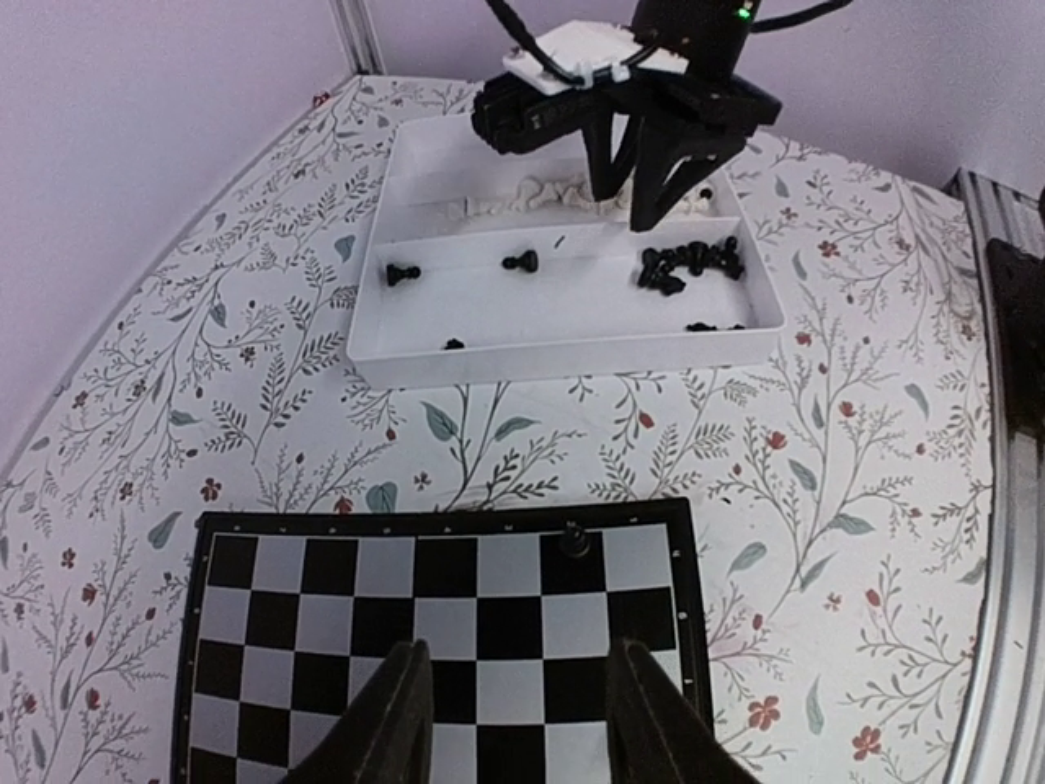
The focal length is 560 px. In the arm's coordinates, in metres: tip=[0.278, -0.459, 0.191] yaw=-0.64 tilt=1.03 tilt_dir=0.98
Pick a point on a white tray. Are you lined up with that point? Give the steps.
White tray: at (578, 317)
Spot straight below the gripper: (552, 691)
Gap right in the image ≈ 0.023 m
Gap up in the image ≈ 0.227 m
Image right, in the arm's axes = (cos(yaw), sin(yaw)) = (cos(-0.64), sin(-0.64)) = (0.802, -0.597)
Image up, in the arm's axes = (-sin(yaw), cos(yaw)) = (0.597, 0.802)
Move = gap right · image right + gap up · image up = 0.023 · (0.802, -0.597) + 0.227 · (0.597, 0.802) = (0.154, 0.168) m
New position = tip + move = (0.278, -0.459) + (0.154, 0.168) = (0.432, -0.291) m
Length of the move = √(0.154² + 0.168²) = 0.228 m
Lined up (within 0.02 m)? 0.228 ≥ 0.02, so no
